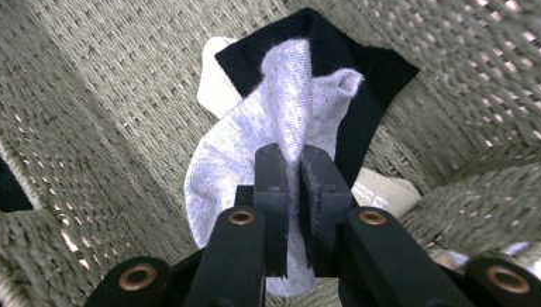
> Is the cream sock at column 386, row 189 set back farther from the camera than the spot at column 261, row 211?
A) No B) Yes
B
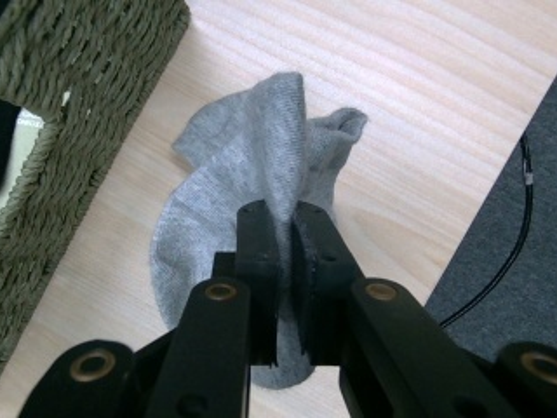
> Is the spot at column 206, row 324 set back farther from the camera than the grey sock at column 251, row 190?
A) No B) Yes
A
